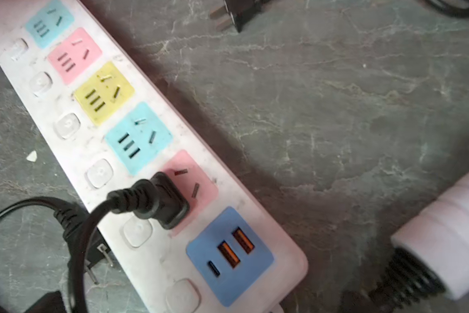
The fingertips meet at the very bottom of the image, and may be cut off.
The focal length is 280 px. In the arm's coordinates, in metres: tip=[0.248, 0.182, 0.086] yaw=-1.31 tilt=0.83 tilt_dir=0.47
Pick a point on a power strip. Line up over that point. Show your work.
Power strip: at (212, 273)
Spot straight below the gripper: (223, 294)
Error right in the image ≈ -0.006 m
Error up in the image ≈ 0.009 m
Image right, in the arm's axes = (cos(yaw), sin(yaw)) = (cos(-1.31), sin(-1.31)) = (0.258, -0.966)
Image up, in the arm's axes = (-sin(yaw), cos(yaw)) = (0.966, 0.258)
Move = error right × image right + error up × image up = -0.006 × (0.258, -0.966) + 0.009 × (0.966, 0.258) = (0.007, 0.008) m
New position = tip + move = (0.248, 0.182) + (0.007, 0.008) = (0.255, 0.190) m
Distance to move = √(0.007² + 0.008²) = 0.011 m
Lined up already (within 0.02 m)? 0.011 < 0.02, so yes
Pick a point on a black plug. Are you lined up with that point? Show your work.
Black plug: at (153, 198)
Spot straight below the gripper: (223, 294)
Error right in the image ≈ -0.030 m
Error up in the image ≈ 0.041 m
Image right, in the arm's axes = (cos(yaw), sin(yaw)) = (cos(-1.31), sin(-1.31)) = (0.258, -0.966)
Image up, in the arm's axes = (-sin(yaw), cos(yaw)) = (0.966, 0.258)
Move = error right × image right + error up × image up = -0.030 × (0.258, -0.966) + 0.041 × (0.966, 0.258) = (0.032, 0.040) m
New position = tip + move = (0.248, 0.182) + (0.032, 0.040) = (0.280, 0.222) m
Distance to move = √(0.032² + 0.040²) = 0.051 m
Lined up (within 0.02 m)? 0.051 ≥ 0.02, so no
